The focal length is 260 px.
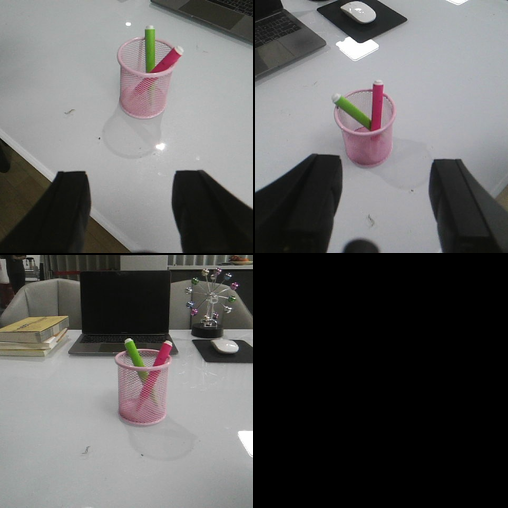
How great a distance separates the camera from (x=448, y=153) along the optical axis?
44.0 cm

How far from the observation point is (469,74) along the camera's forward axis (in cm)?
55.2

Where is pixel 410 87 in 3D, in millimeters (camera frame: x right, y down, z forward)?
(60, -81, 533)

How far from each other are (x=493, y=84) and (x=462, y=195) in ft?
1.660

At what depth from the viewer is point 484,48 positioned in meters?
0.602

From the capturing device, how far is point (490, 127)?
0.470 metres

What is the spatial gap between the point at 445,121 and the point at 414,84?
0.110m

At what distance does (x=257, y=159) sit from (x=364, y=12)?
445 millimetres

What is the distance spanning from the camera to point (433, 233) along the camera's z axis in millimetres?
367

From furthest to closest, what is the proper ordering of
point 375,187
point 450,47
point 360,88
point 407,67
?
1. point 450,47
2. point 407,67
3. point 360,88
4. point 375,187

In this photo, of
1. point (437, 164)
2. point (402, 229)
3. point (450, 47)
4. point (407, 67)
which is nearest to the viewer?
point (437, 164)

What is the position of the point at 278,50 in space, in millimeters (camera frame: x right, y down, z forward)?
(-236, -173, 593)

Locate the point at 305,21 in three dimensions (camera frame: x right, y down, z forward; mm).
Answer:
(-202, -276, 679)

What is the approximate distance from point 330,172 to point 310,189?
1.3 cm

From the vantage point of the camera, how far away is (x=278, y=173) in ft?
1.395

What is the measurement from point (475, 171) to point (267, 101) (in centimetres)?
40.8

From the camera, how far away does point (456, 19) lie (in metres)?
0.676

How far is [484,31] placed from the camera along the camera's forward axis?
642mm

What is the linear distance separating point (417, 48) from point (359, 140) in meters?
0.339

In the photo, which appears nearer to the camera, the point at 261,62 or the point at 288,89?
the point at 288,89

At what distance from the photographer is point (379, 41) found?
0.627 m

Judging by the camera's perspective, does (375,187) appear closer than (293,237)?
No
